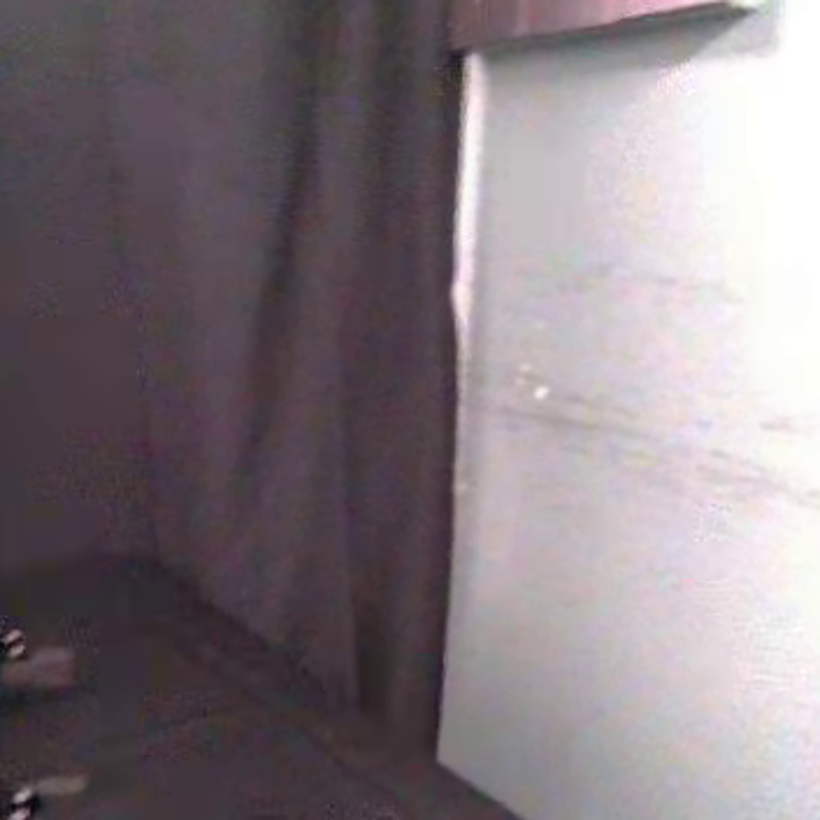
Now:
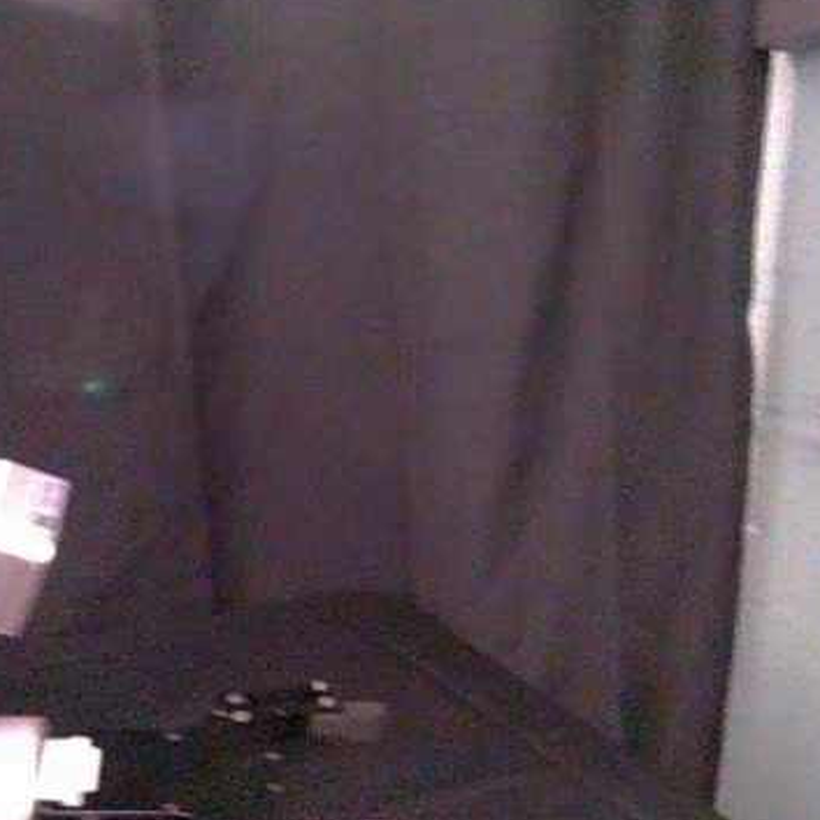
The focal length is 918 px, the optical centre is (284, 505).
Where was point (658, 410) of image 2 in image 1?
[378, 377]
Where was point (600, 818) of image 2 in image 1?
[294, 746]
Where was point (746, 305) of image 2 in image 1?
[451, 284]
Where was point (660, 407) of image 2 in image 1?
[380, 375]
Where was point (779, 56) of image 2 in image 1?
[473, 59]
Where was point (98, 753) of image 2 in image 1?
out of view
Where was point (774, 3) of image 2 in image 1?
[462, 12]
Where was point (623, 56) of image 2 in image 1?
[337, 48]
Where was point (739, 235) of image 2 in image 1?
[443, 219]
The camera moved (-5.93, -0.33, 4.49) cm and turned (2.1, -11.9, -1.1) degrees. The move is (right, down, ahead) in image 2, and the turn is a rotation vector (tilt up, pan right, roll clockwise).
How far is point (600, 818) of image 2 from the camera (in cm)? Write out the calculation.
In image 1: (294, 746)
Lens distortion: small
Corrected for the turn = (294, 746) rotated by (-2.1, 11.9, 1.1) degrees = (484, 791)
Parallax in x = 484 - 600 = -116 px
Pixels from centre = 484 - 284 = 200 px
Depth = (focal length * move right - pixels from centre * move ahead) / parallax = (918 * (-5.93) - 200 * 4.49) / (-116) = (-5443.74 - 898) / (-116) = -6341.74 / (-116) = 54.7 cm
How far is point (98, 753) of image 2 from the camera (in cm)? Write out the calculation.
In image 1: out of view, so can't triangulate
Depth: about 38.8 cm
